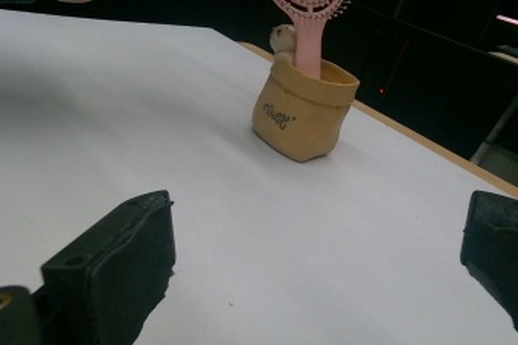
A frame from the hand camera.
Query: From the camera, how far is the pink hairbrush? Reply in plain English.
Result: In camera coordinates, the pink hairbrush has a depth of 10.2 inches.
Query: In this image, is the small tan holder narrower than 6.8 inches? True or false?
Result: True.
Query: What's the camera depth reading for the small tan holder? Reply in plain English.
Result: The small tan holder is at a depth of 10.7 inches.
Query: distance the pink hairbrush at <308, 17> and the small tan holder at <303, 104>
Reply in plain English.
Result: The small tan holder at <303, 104> lies at a distance from the pink hairbrush at <308, 17> of about 2.6 inches.
